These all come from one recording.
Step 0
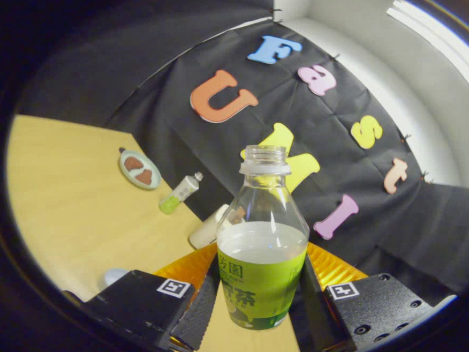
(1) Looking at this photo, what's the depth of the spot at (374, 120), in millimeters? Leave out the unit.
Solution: 758
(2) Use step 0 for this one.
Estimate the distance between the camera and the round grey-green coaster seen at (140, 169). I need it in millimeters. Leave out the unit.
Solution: 665
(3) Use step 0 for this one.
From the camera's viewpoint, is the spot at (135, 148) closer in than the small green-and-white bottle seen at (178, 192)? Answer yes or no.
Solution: no
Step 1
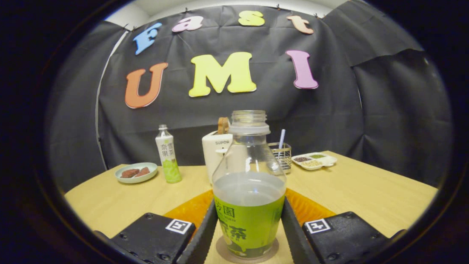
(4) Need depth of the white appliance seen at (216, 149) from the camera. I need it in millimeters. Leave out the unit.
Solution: 351
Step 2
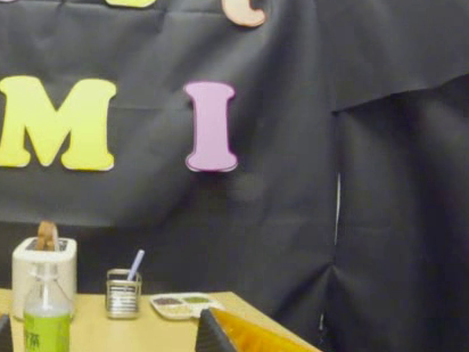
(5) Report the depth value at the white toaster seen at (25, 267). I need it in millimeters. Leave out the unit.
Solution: 584
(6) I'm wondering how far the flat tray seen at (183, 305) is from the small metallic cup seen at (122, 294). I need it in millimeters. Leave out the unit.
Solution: 150
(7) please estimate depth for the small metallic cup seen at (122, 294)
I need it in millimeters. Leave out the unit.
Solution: 719
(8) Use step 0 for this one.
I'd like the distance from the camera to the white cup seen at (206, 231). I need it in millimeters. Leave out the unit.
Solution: 571
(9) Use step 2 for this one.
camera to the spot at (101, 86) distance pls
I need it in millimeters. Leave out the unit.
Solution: 959
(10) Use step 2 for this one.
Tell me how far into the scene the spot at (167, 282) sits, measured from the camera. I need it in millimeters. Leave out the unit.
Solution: 995
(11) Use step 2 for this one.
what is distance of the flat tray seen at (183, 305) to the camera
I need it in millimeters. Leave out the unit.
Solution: 786
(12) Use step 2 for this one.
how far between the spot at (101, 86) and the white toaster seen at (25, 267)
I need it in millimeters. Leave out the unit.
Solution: 620
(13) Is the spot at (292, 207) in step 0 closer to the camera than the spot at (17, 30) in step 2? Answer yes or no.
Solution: yes
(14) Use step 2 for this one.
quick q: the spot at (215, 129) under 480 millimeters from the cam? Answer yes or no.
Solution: no
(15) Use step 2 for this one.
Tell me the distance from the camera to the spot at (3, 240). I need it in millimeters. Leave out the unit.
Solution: 803
